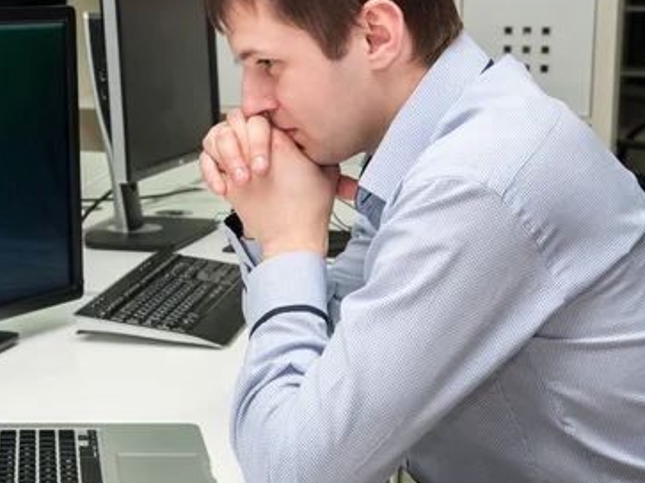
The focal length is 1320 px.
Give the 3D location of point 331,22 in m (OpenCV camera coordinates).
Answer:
(0.01, -0.19, 1.13)

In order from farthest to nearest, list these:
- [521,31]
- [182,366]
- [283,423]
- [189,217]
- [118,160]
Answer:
[521,31] → [189,217] → [118,160] → [182,366] → [283,423]

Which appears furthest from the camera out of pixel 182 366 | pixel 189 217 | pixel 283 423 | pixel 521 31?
pixel 521 31

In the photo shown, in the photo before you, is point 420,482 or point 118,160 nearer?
point 420,482

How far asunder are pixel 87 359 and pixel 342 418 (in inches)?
24.3

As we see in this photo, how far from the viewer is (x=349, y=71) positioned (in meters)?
1.16

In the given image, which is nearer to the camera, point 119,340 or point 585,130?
point 585,130

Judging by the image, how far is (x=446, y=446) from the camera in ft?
3.71

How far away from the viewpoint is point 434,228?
3.27 feet

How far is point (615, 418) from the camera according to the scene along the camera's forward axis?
107 centimetres

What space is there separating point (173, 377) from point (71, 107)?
1.29 feet

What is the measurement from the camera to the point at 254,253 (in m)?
1.35

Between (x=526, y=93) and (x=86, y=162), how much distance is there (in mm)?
1963

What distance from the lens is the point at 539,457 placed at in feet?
3.54

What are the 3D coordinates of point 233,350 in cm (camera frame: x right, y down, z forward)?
(-11, 13, 161)

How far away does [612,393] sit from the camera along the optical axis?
1063 millimetres

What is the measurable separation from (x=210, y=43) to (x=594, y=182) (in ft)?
4.61

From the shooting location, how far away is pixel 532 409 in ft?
3.51

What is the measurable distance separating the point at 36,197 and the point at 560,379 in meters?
0.81

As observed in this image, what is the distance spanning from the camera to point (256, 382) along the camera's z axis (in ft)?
3.62

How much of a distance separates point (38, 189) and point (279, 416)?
0.70 m

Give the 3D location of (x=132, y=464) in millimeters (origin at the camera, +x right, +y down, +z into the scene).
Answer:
(-175, 205, 1206)

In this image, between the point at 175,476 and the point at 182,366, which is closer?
the point at 175,476
